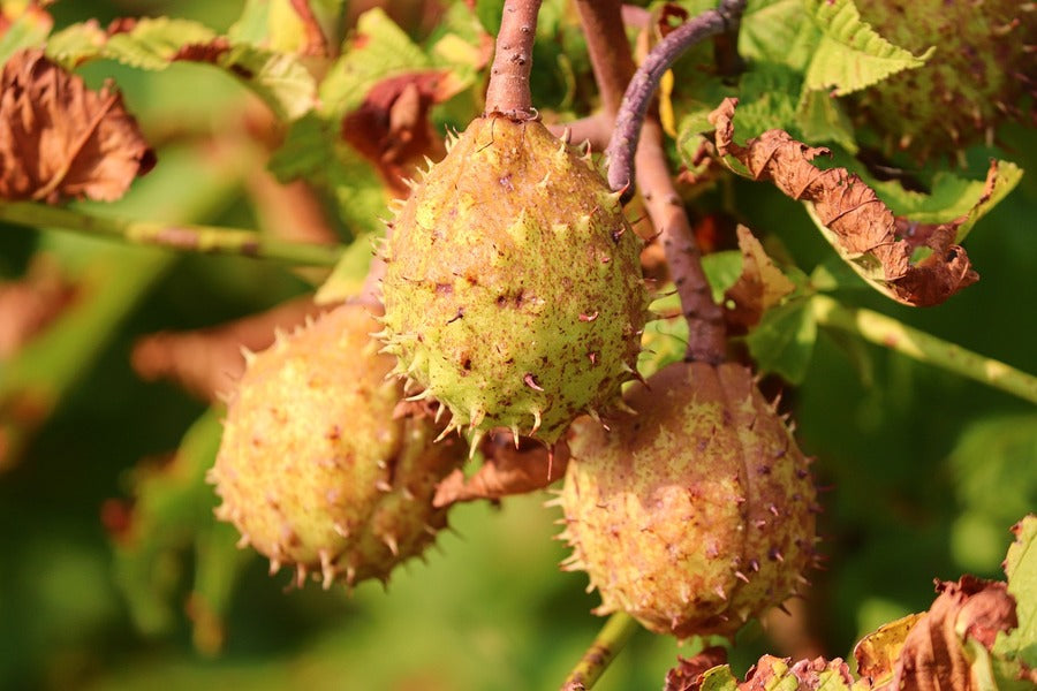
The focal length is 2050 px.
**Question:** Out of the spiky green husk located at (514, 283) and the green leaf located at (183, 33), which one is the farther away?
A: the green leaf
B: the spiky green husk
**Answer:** A

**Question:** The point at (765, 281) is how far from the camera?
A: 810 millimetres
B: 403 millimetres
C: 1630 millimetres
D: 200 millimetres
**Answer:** B

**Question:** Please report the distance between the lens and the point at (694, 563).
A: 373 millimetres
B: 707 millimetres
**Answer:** A

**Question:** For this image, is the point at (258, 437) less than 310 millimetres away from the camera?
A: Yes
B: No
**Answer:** B

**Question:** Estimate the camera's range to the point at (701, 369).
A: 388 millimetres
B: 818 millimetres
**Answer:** A

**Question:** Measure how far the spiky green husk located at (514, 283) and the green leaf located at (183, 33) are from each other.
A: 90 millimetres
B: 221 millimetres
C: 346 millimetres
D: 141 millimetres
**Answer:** D

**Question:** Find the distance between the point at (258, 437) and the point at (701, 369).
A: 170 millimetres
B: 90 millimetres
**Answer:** B

